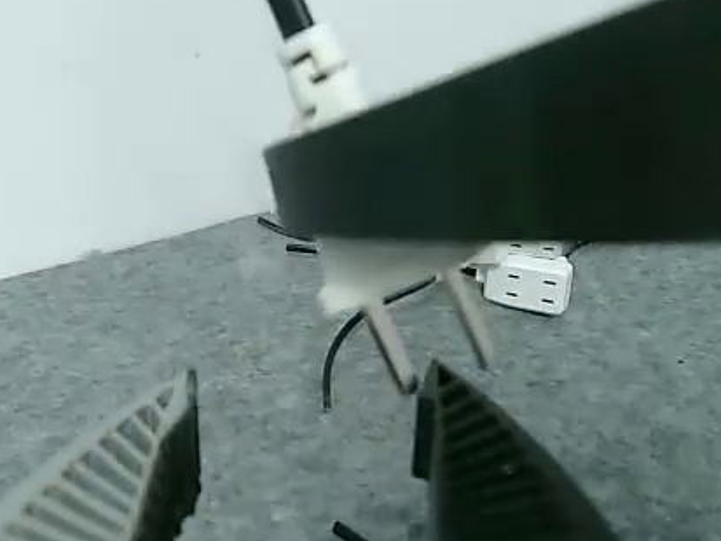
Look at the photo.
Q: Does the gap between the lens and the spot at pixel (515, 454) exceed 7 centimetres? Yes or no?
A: Yes.
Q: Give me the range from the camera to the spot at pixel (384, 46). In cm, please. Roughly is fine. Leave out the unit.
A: 60
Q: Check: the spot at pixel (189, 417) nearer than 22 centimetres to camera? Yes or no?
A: Yes.
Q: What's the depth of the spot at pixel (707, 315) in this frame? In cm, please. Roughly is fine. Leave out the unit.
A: 52
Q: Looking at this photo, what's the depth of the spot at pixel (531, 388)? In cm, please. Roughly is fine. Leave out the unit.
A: 44
